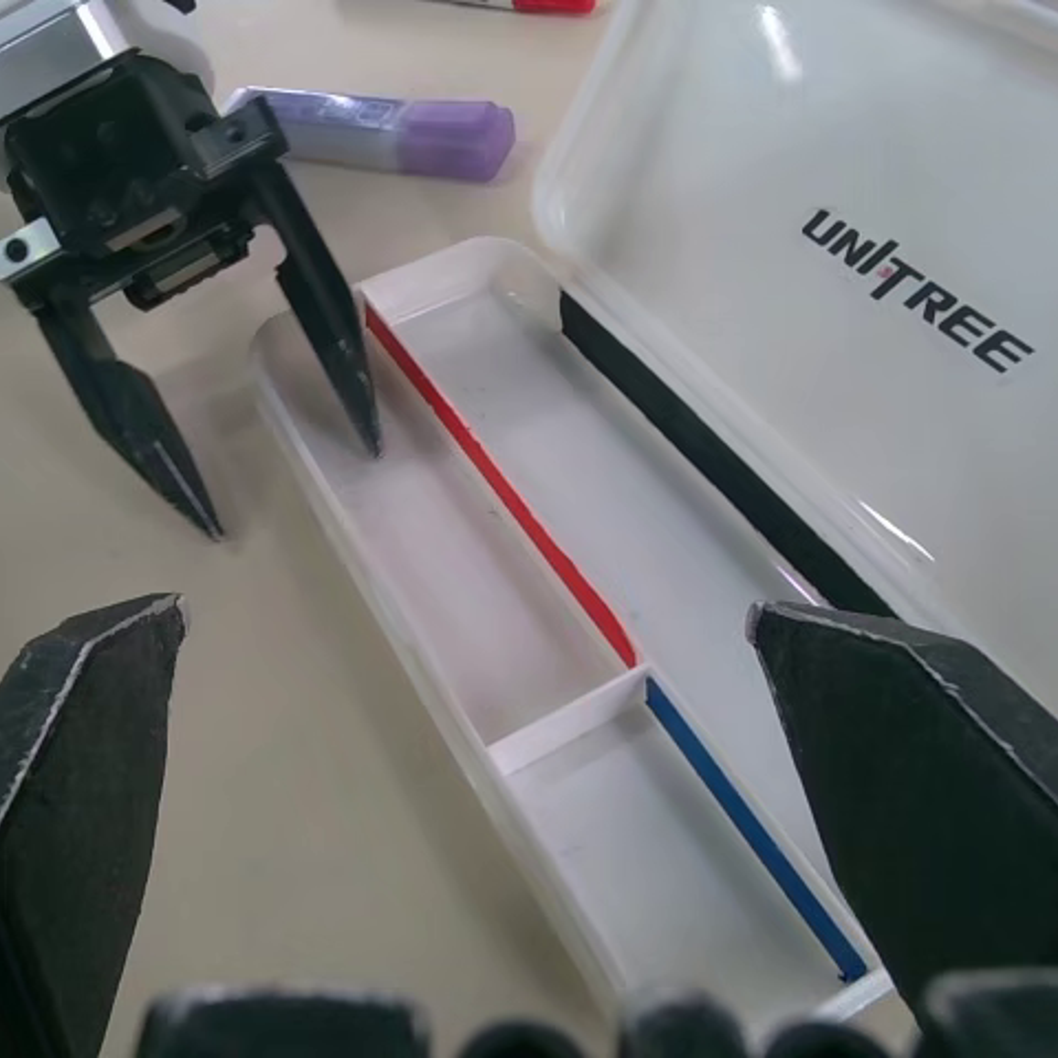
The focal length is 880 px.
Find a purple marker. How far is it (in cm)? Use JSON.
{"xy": [461, 142], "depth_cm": 28.9}
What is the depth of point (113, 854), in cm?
7.8
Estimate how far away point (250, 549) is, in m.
0.223
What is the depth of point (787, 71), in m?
0.188
